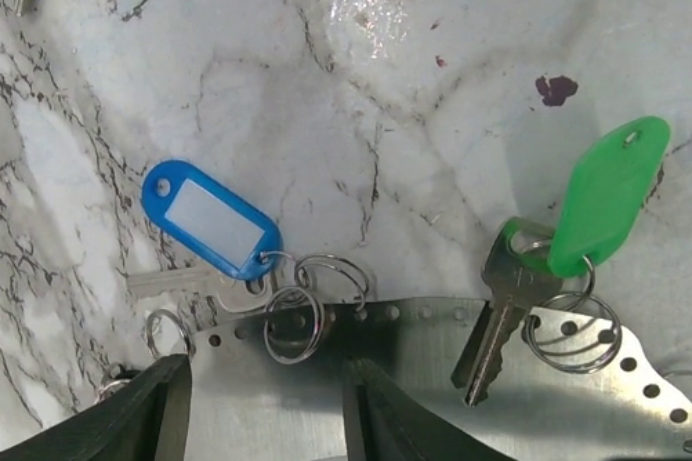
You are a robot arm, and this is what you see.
Keeping the green tag seen at (612, 178) visible while masking the blue-tagged key seen at (192, 207), from which side of the image should a card slide in: right or left?
Options: right | left
Answer: left
Of the two sideways gaps around the green tag seen at (612, 178), is the gap to the left border the larger one?
Options: no | yes
Answer: yes
